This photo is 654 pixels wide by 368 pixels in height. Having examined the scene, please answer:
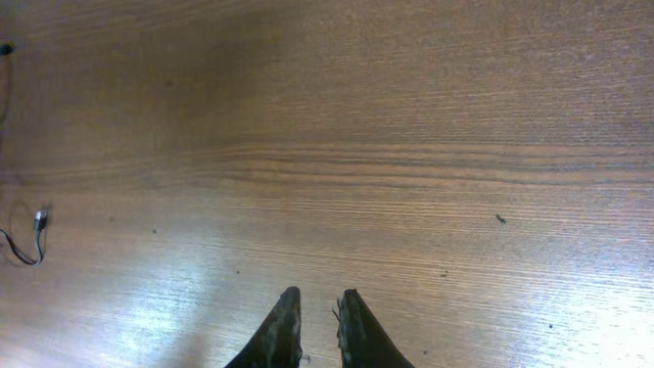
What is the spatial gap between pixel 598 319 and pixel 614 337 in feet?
0.05

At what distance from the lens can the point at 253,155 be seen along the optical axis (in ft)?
1.07

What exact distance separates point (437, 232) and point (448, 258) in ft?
0.07

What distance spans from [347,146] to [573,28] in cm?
18.3

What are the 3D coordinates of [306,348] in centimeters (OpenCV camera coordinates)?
(-1.8, 16.4, 33.0)

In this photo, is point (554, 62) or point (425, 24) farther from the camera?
point (425, 24)

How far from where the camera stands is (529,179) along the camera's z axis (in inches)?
9.75

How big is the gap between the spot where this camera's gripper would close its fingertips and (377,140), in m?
0.21

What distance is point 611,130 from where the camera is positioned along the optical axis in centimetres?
22.8

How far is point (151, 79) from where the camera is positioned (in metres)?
0.36

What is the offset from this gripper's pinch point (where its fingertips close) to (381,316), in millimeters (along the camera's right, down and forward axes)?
(52, 85, 205)

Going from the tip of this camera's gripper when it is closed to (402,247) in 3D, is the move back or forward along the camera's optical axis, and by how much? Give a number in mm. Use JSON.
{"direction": "forward", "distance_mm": 192}

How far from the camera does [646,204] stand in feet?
0.74

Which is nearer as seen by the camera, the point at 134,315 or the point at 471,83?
the point at 471,83

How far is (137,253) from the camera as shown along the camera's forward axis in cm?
39.5

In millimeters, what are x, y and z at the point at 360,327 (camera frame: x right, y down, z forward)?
(8, 30, 69)

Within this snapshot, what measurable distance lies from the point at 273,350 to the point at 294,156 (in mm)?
258

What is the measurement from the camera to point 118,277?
412mm

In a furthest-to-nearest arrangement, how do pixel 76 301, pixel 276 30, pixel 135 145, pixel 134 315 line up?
1. pixel 76 301
2. pixel 134 315
3. pixel 135 145
4. pixel 276 30

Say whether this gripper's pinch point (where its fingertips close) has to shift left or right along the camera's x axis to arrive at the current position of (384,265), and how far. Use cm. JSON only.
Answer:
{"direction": "right", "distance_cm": 5.4}

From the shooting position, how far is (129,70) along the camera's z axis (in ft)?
1.21

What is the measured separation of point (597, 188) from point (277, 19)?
291 millimetres

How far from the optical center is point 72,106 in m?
0.41

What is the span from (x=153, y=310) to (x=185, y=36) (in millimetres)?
316

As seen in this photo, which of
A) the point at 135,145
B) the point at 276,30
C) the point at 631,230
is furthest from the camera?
the point at 135,145

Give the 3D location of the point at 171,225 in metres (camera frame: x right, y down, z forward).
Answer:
(-0.172, 0.047, 0.373)

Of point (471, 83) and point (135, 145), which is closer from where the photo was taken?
point (471, 83)
